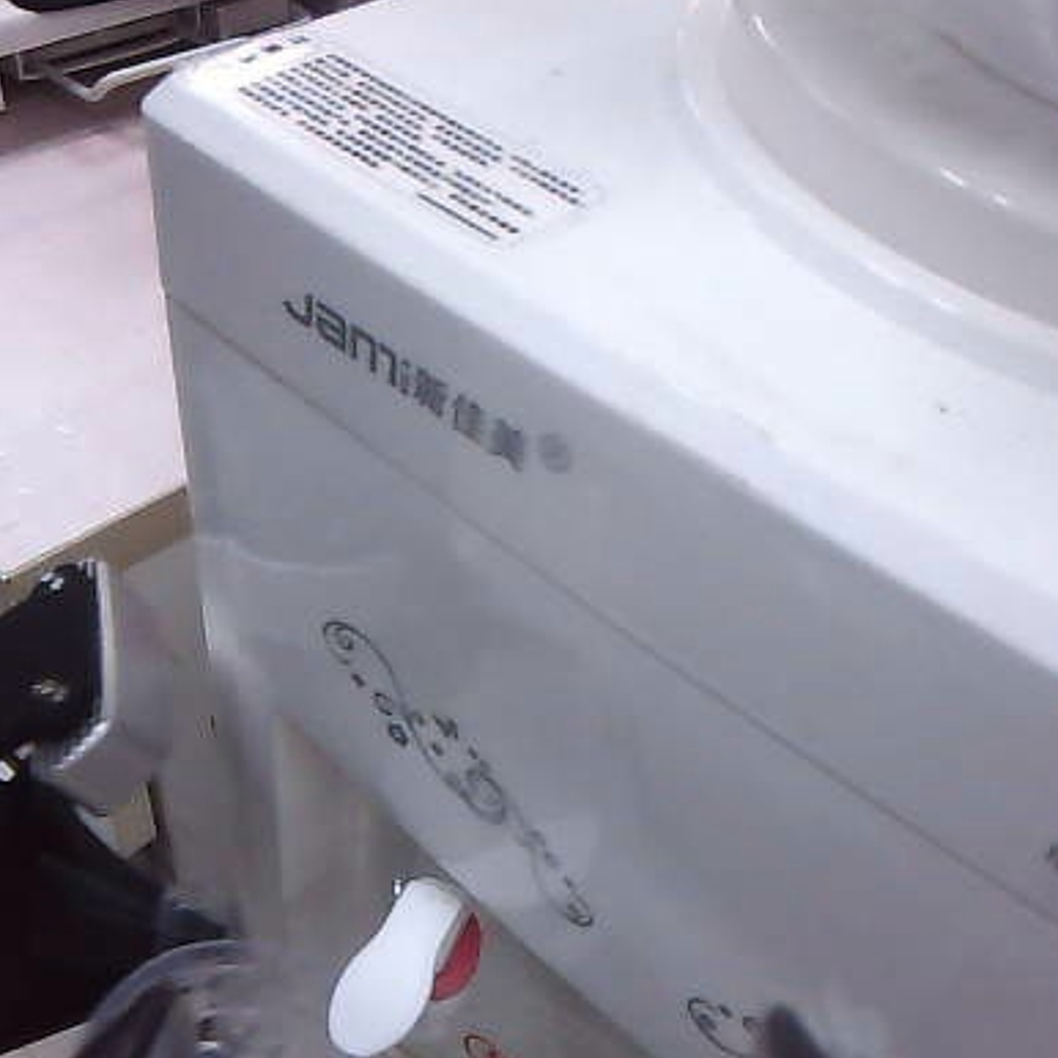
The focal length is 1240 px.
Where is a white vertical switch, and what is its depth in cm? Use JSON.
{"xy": [396, 966], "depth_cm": 28.3}
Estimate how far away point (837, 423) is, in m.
0.18
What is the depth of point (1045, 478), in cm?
17.7
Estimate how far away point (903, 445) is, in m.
0.18
